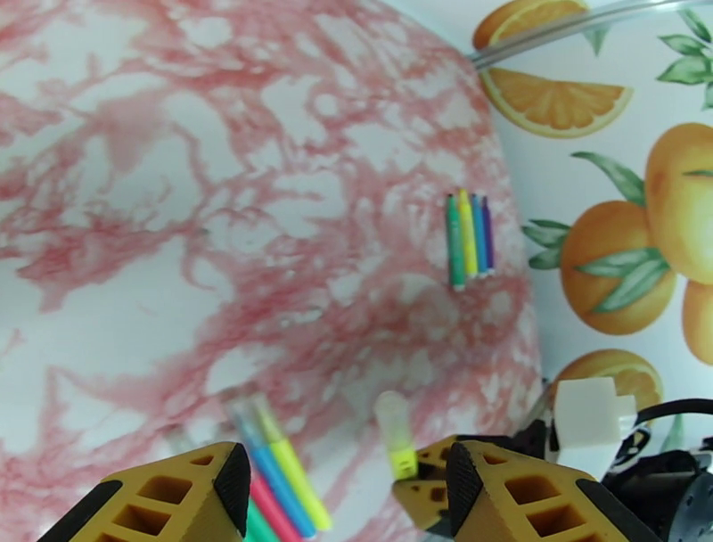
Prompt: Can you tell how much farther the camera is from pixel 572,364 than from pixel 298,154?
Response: About 379mm.

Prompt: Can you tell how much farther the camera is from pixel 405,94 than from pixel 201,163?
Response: About 200mm.

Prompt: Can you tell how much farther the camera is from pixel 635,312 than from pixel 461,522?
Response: About 496mm.

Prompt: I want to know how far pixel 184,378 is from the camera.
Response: Around 211mm.

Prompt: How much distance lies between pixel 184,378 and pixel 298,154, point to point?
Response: It's about 195mm.

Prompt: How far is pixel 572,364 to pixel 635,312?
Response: Estimated: 180mm.

